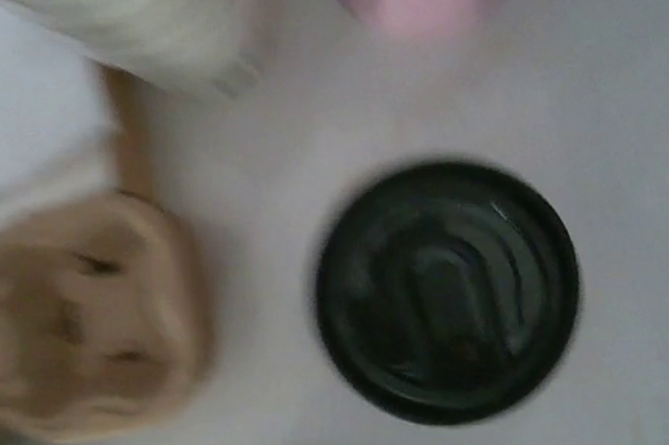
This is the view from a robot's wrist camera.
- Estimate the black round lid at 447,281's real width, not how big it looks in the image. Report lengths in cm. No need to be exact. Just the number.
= 8
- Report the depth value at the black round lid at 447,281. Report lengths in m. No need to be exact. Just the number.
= 0.19
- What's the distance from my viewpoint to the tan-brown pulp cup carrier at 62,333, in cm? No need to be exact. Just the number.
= 30
